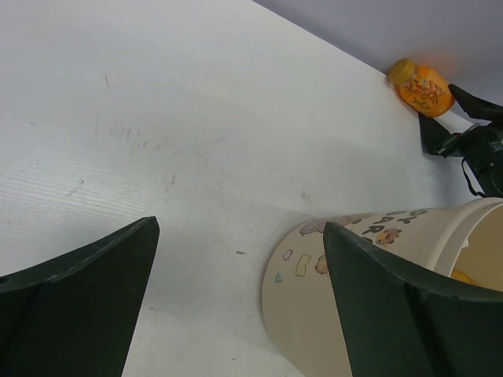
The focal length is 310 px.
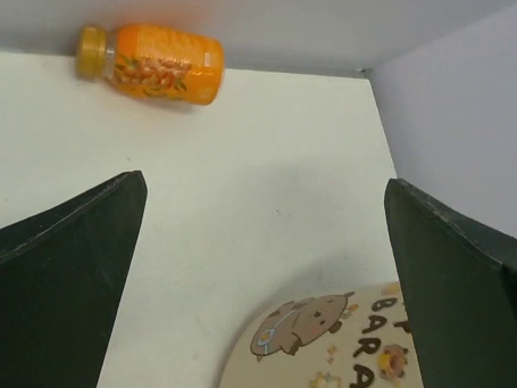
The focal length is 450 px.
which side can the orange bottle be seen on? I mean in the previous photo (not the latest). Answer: right
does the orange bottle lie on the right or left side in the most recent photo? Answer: left
